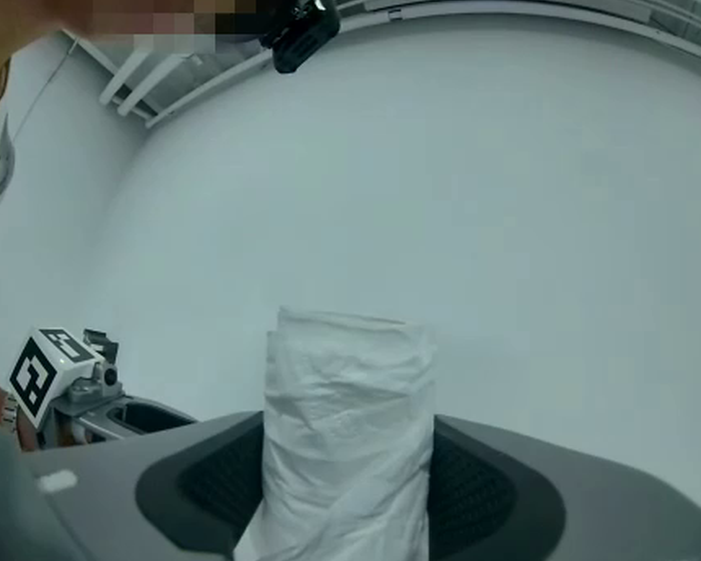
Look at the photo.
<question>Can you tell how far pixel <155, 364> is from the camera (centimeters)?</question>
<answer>The camera is 58.5 cm from pixel <155, 364>.</answer>
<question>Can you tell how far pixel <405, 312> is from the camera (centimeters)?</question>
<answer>The camera is 39.2 cm from pixel <405, 312>.</answer>
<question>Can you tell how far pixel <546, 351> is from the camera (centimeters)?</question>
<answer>The camera is 29.2 cm from pixel <546, 351>.</answer>
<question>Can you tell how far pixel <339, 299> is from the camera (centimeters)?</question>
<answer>The camera is 44.3 cm from pixel <339, 299>.</answer>
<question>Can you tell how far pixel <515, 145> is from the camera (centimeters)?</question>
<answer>The camera is 42.8 cm from pixel <515, 145>.</answer>
